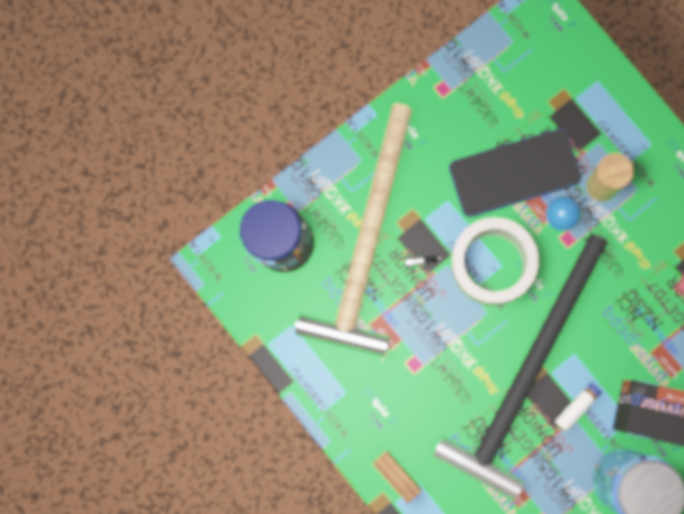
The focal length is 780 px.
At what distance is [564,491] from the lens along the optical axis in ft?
2.94

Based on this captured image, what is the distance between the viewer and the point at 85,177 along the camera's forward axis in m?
1.72

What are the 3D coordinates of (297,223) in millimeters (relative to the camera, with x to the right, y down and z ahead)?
(-45, -36, 891)

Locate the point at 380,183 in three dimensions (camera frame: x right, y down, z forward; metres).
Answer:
(0.050, -0.088, 0.958)

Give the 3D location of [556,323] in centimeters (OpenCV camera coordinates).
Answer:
(25.8, 7.9, 90.5)

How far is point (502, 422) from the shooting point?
894mm

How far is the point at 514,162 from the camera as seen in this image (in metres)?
0.96

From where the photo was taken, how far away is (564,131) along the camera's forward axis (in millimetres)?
959

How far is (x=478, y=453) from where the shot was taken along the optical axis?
89.6 centimetres

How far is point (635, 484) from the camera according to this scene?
0.76 metres

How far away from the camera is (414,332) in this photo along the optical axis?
949mm

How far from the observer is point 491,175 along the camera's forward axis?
3.152 ft
